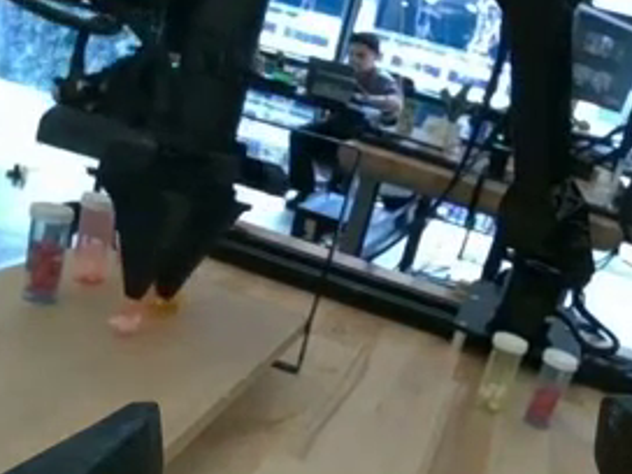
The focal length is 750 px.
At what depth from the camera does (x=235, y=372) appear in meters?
0.460

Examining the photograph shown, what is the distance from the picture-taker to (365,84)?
10.244 feet

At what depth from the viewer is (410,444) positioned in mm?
517

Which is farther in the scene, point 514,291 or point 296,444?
point 514,291

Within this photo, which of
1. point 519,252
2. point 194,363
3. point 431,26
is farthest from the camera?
point 431,26

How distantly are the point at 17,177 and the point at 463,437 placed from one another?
136.93 inches

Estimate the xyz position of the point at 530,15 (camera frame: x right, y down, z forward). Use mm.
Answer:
(167, -172, 604)

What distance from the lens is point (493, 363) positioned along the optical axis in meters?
0.622

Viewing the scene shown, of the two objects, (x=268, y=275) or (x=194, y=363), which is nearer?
(x=194, y=363)

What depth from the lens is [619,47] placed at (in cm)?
297.7

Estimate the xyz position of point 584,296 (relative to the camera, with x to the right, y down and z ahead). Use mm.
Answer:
(266, 60, 747)

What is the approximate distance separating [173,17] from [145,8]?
1.6 cm

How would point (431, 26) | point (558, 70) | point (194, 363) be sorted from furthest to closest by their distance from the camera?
point (431, 26) → point (558, 70) → point (194, 363)

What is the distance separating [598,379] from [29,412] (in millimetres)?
550

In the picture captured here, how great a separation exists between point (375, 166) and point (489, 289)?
133.8cm

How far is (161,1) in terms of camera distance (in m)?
0.412

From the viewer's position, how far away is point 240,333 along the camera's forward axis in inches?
20.49

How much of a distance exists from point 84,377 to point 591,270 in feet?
1.663

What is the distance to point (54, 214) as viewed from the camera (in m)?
0.500

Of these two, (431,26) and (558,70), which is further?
(431,26)

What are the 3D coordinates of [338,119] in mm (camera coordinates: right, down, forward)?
(88, -470, 3118)

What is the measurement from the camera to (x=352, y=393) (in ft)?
1.883

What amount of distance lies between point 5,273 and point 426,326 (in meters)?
0.409
